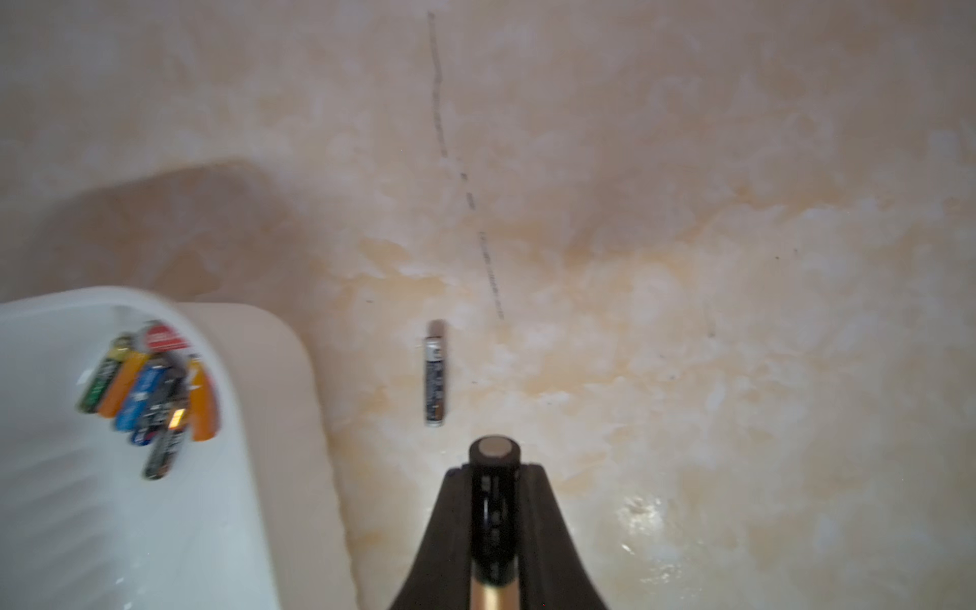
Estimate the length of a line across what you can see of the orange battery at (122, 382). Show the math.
Real size ≈ 4.0 cm
Edges: (103, 416), (140, 351)
Apparent size = √((140 - 103)² + (416 - 351)²) = 75 px
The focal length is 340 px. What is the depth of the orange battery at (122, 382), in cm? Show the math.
Depth = focal length · real size / apparent size = 340 · 4.0 / 75 = 18.1 cm
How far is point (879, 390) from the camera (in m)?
0.165
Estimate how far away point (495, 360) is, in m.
0.178
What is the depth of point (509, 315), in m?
0.177
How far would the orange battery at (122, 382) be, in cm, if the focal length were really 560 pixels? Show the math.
Depth = focal length · real size / apparent size = 560 · 4.0 / 75 = 29.9 cm
